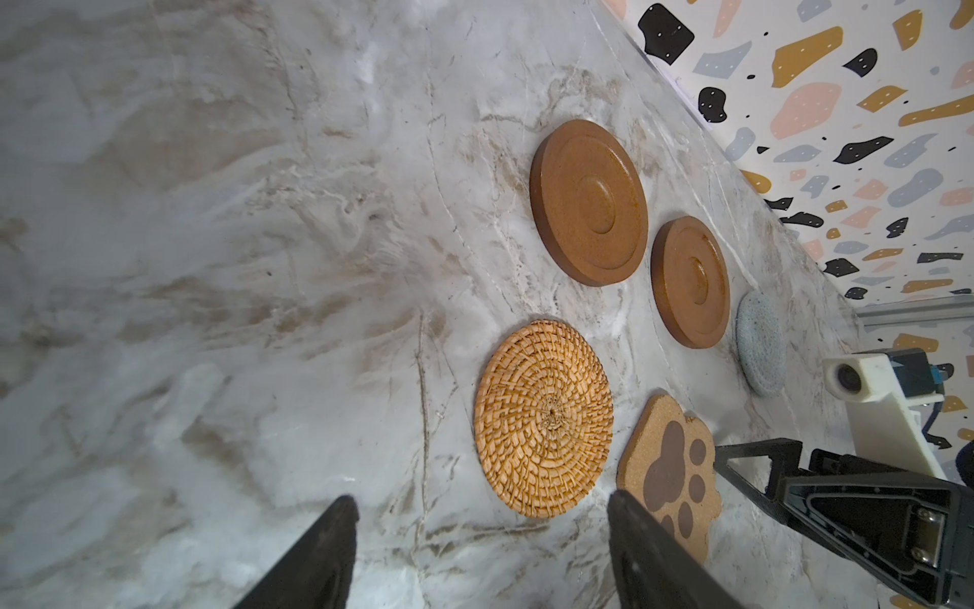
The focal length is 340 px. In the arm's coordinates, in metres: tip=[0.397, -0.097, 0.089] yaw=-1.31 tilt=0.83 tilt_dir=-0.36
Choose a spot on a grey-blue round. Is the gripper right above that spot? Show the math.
Grey-blue round: pixel (762, 342)
Spot straight below the gripper: (394, 459)
Gap right in the image ≈ 0.389 m
Gap up in the image ≈ 0.069 m
Image right, in the arm's axes = (cos(yaw), sin(yaw)) = (cos(-1.31), sin(-1.31)) = (0.258, -0.966)
Image up, in the arm's axes = (-sin(yaw), cos(yaw)) = (0.966, 0.258)
Move = gap right × image right + gap up × image up = 0.389 × (0.258, -0.966) + 0.069 × (0.966, 0.258) = (0.167, -0.358) m
New position = tip + move = (0.397, -0.097) + (0.167, -0.358) = (0.564, -0.455) m
Distance to move = √(0.167² + (-0.358)²) = 0.395 m
Lined up (within 0.02 m)? 0.395 ≥ 0.02, so no
